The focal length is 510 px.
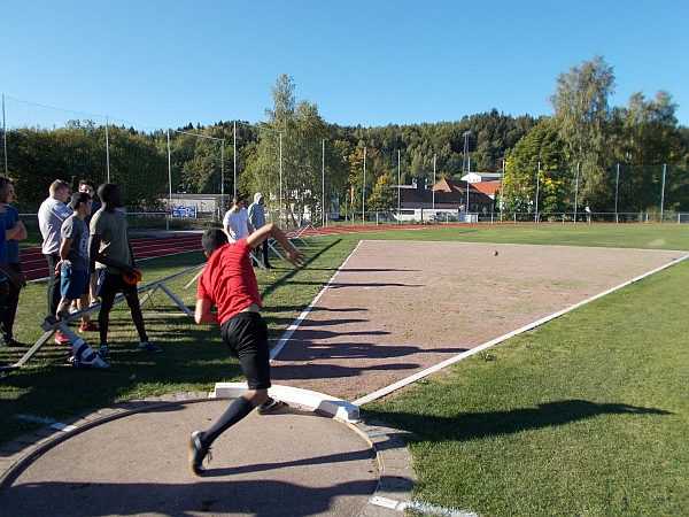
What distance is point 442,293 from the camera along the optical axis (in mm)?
10914

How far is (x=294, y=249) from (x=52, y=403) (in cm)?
279

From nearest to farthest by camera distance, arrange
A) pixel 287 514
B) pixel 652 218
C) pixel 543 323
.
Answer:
pixel 287 514, pixel 543 323, pixel 652 218

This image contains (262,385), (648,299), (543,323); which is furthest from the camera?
(648,299)

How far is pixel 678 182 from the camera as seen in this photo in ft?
216

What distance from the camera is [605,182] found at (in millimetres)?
64688

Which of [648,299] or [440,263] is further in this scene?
[440,263]

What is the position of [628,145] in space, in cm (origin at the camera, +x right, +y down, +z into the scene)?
(3783, -1506, 6781)

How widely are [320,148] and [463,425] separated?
4670 cm

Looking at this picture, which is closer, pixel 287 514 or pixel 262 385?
pixel 287 514

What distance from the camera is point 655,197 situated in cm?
6588

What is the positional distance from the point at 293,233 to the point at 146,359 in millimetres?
21337

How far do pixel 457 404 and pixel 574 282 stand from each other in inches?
368

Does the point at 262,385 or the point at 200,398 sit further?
the point at 200,398

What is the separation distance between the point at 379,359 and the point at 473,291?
18.3ft

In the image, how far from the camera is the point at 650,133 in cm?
7219

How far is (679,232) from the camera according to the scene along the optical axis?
4044 cm

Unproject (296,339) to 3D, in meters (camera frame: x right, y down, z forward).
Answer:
(-0.66, 1.12, 7.03)

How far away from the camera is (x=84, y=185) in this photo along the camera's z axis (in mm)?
7266

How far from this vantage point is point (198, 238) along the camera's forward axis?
27.4m

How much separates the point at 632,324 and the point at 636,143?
241ft

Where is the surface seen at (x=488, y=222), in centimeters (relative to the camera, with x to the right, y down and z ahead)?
(1788, -449, 6322)

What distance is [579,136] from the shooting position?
214ft
